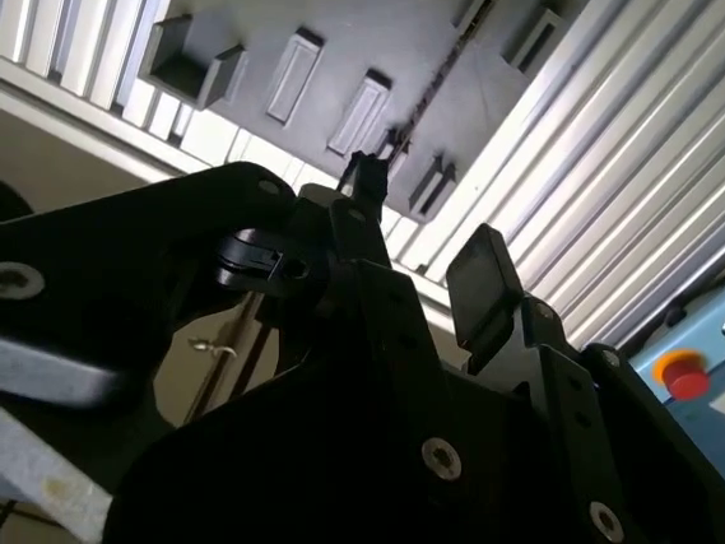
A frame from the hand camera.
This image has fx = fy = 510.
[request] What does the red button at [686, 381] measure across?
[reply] 2.7 centimetres
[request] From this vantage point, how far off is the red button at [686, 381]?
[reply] 35.7 centimetres
